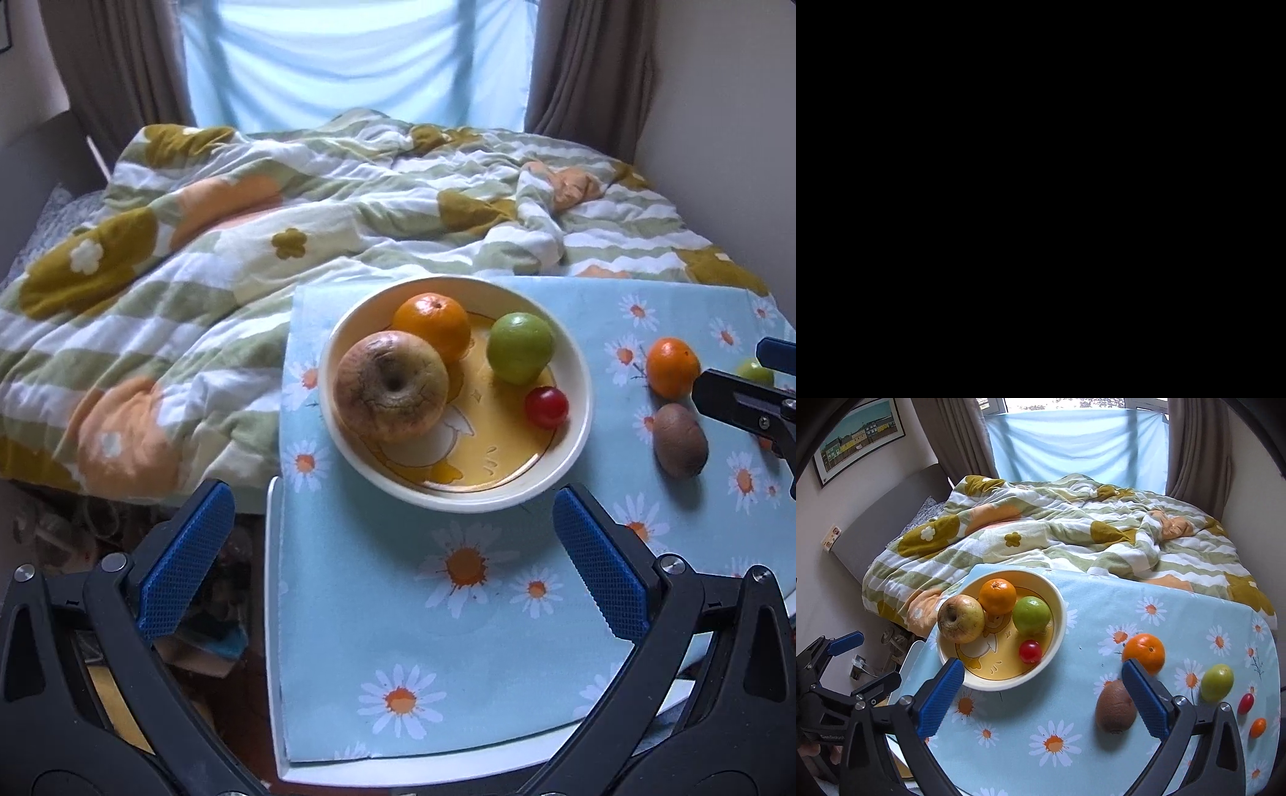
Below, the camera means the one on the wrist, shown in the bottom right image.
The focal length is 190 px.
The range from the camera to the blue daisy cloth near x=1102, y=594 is 11.7 inches.
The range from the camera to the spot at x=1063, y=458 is 41.8 inches.
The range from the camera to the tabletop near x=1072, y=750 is 6.9 inches.
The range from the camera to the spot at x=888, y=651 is 37.4 inches.
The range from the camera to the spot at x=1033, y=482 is 43.9 inches.
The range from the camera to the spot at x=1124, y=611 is 10.8 inches.
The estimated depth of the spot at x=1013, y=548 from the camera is 27.0 inches.
